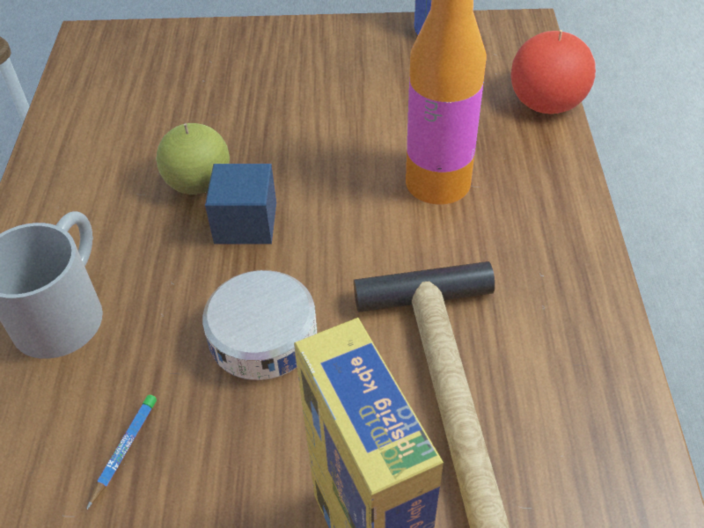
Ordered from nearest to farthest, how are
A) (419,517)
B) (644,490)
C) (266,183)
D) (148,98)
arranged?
(419,517), (644,490), (266,183), (148,98)

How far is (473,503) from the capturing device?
52.3cm

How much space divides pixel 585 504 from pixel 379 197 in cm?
32.2

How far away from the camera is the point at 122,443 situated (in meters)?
0.573

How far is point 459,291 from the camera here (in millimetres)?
643

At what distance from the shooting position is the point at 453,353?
597 millimetres

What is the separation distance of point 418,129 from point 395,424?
35.1cm

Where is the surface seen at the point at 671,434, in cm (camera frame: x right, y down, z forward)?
(22.7, 12.1, 57.6)

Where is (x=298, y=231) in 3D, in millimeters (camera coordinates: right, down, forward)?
(-47, -29, 712)

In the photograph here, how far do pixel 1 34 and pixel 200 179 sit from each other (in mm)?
2214

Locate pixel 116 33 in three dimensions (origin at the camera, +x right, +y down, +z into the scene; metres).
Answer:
(-0.266, -0.261, 0.916)

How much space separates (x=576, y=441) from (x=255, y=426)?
0.753 feet

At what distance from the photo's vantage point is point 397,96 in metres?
0.830

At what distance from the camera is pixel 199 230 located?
0.716 metres

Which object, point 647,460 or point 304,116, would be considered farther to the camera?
point 304,116

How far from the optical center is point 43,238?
2.061 feet

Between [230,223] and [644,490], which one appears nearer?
[644,490]

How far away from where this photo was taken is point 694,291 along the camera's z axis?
1851 mm

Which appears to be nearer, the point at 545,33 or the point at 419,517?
the point at 419,517

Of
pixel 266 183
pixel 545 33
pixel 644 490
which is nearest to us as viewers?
pixel 644 490

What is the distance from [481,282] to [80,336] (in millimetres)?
317

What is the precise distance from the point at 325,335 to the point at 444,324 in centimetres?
21.6

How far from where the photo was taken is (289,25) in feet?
3.011
